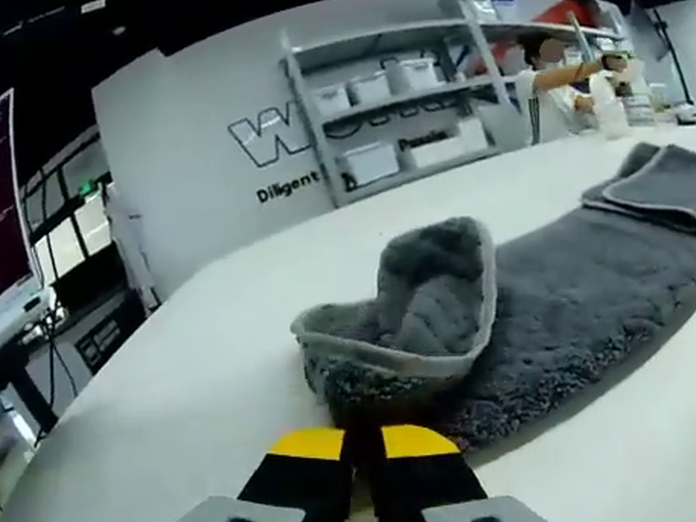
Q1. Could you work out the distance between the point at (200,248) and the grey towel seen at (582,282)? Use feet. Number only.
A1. 8.9

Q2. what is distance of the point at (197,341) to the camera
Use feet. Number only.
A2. 1.1

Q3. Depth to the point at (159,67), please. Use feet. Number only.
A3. 6.9

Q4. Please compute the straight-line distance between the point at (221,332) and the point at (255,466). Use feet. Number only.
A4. 0.7

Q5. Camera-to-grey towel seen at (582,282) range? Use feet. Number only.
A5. 0.5

